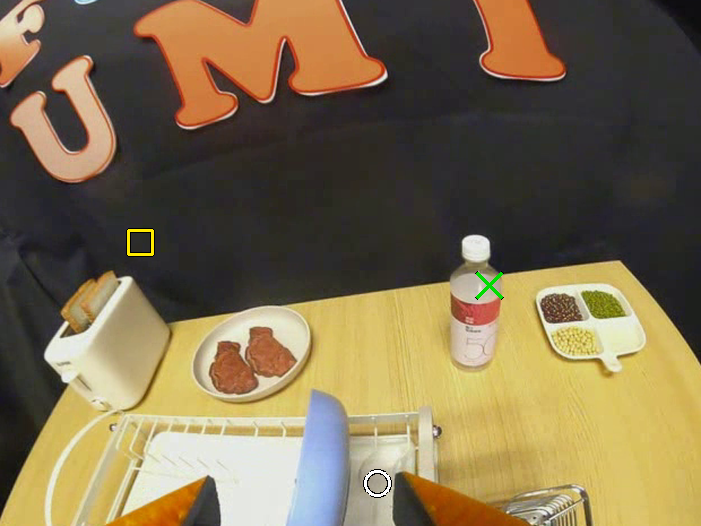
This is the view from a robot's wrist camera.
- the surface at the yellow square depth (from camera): 667 millimeters.
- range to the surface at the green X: 369 millimeters.
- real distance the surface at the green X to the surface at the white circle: 261 millimeters.
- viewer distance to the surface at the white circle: 313 millimeters.
